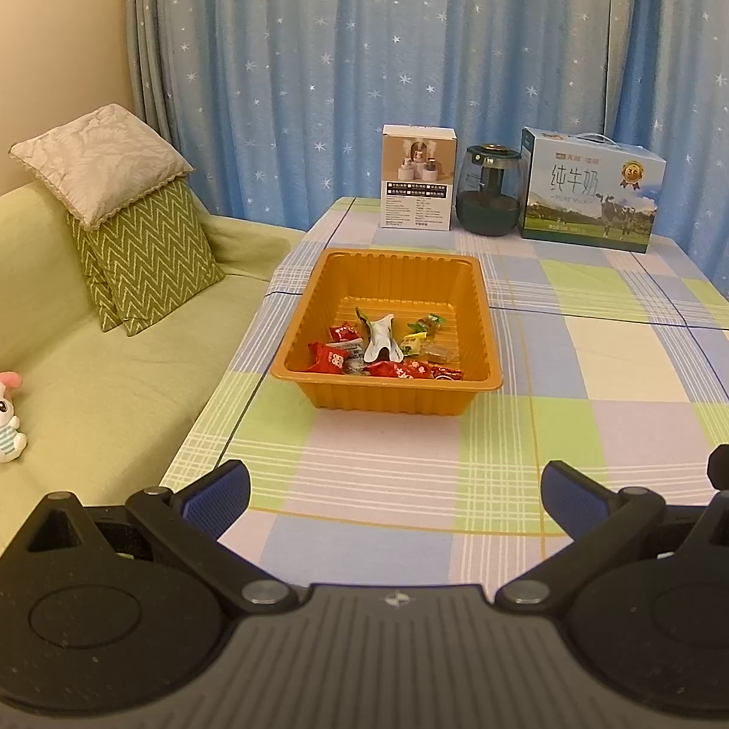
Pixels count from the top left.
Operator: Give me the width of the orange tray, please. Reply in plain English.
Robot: Somewhere near 21.2 cm.
